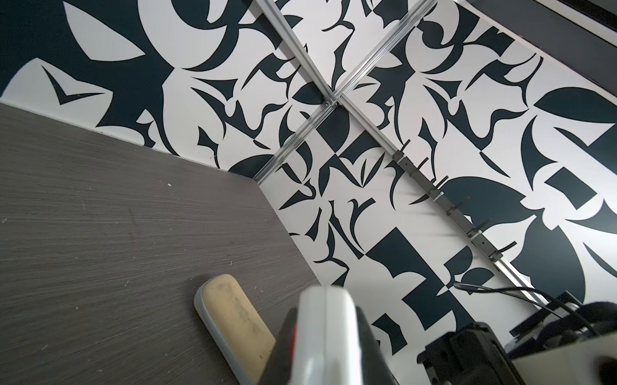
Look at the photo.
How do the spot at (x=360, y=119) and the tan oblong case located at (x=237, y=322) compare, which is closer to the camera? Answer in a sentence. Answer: The tan oblong case located at (x=237, y=322) is closest.
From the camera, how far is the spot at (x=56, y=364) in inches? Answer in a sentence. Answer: I'd say 10.1 in.
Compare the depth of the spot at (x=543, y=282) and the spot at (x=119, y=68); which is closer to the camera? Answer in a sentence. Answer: The spot at (x=119, y=68) is in front.
